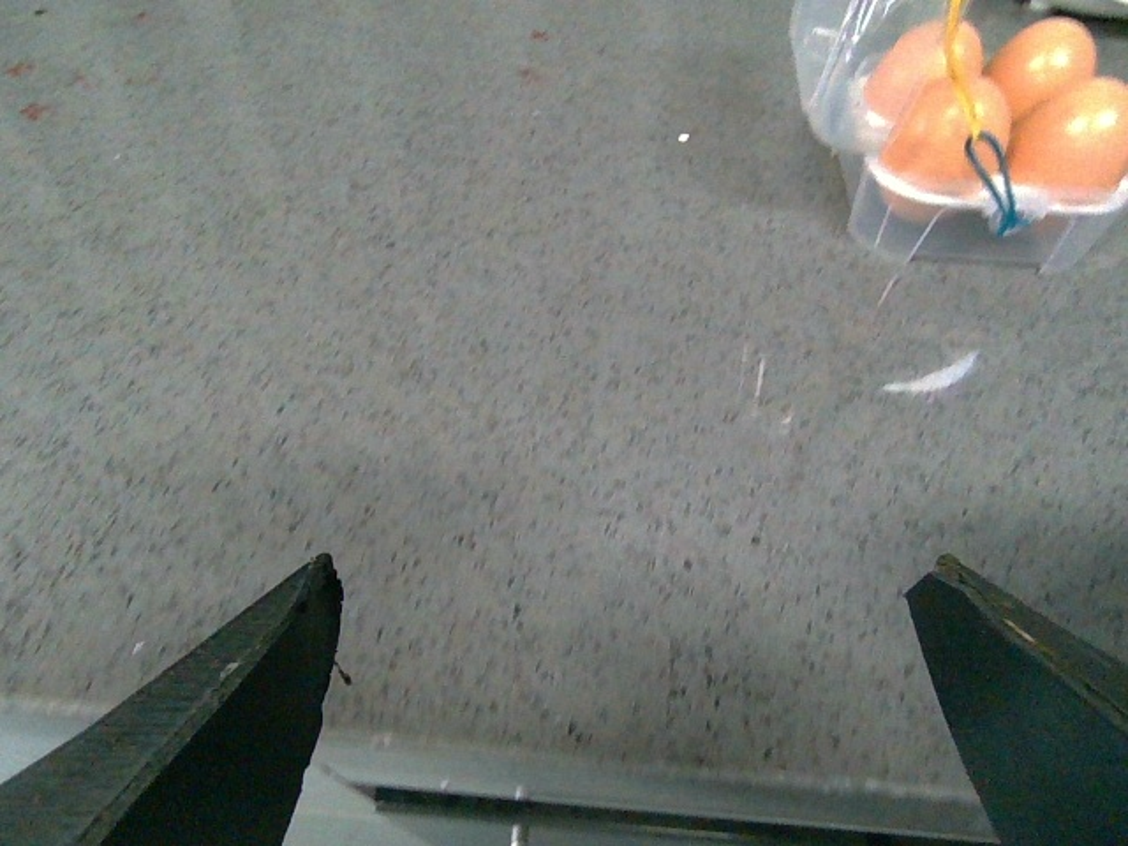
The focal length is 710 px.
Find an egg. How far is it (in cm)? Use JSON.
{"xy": [1067, 150], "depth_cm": 24.4}
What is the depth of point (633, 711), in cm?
17.9
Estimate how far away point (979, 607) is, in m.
0.087
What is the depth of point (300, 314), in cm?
26.2
